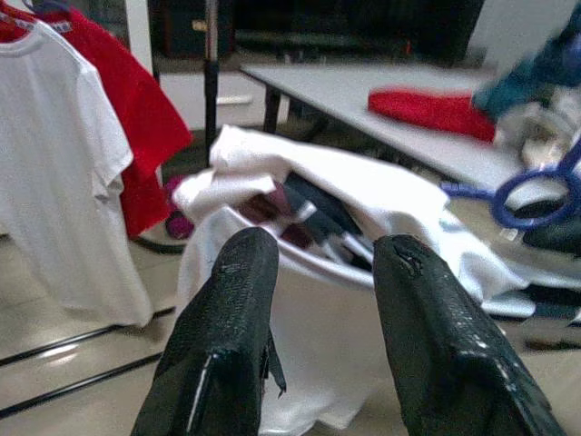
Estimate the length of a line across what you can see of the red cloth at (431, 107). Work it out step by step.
Real size ~ 19.9 cm
Opposite edges: (370, 94), (490, 120)
Size in the image = sqrt((490 - 370)**2 + (120 - 94)**2) = 123 px
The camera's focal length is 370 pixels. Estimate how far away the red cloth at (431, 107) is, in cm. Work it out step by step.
Distance from the camera = focal length * real size / size in the image = 370 * 19.9 / 123 = 59.9 cm
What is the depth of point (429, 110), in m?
0.593
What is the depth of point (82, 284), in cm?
74.4
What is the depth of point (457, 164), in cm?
50.6
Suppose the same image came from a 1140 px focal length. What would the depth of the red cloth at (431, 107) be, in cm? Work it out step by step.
Distance from the camera = focal length * real size / size in the image = 1140 * 19.9 / 123 = 184.4 cm
